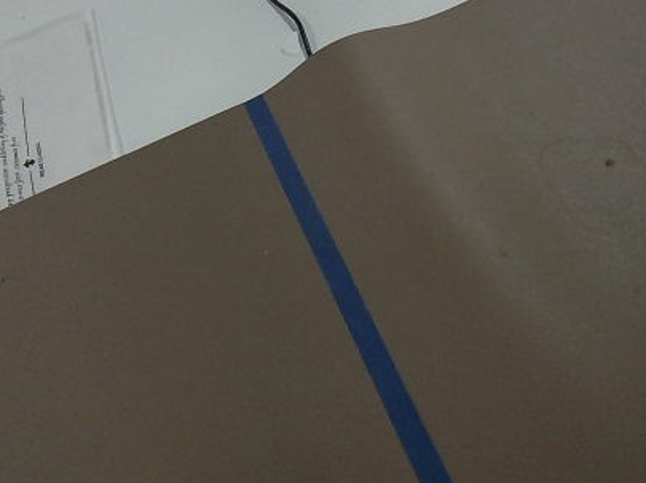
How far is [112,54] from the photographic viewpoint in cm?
55.1

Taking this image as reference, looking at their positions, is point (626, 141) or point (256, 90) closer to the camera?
point (626, 141)

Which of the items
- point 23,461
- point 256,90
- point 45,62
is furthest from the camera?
point 45,62

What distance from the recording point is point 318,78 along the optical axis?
35.1 cm

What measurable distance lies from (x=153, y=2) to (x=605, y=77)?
376 mm

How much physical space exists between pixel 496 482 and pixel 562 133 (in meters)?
0.15

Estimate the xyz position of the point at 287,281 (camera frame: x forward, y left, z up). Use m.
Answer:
(0.304, 0.014, -0.016)

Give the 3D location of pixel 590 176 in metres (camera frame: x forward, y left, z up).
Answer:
(0.297, -0.109, 0.027)

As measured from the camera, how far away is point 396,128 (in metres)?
0.33

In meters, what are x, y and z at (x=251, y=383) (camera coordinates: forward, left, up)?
(0.286, 0.027, -0.054)

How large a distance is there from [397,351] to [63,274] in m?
0.15

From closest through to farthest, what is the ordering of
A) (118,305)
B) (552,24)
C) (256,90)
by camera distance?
1. (118,305)
2. (552,24)
3. (256,90)

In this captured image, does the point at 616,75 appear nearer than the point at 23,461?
No

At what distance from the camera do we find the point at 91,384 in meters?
0.30

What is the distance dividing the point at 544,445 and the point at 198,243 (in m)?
0.16

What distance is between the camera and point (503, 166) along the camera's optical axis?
308mm

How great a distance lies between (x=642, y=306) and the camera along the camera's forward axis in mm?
266

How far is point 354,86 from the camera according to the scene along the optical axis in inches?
13.48

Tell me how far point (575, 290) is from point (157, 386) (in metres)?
0.16

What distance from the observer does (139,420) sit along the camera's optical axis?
28.9 cm

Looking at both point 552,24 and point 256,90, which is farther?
point 256,90

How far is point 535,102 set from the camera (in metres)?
0.32

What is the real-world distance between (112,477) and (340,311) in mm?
103
